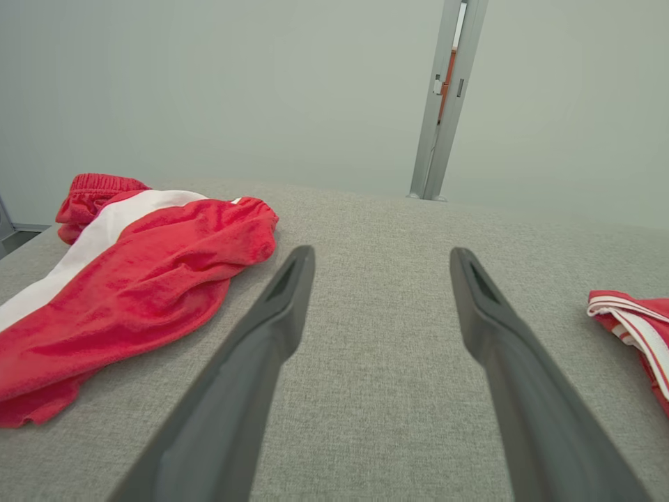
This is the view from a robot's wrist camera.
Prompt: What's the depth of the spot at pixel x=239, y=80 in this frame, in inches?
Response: 26.8 in.

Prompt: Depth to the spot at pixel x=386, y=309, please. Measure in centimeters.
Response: 26.3 cm.

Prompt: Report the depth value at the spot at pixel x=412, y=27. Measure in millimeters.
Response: 604 mm.

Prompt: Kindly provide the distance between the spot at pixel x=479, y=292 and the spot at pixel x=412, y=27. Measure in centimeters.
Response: 68.4 cm.

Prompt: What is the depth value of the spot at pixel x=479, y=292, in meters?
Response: 0.081 m.

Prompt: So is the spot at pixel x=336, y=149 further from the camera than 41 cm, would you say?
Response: Yes.

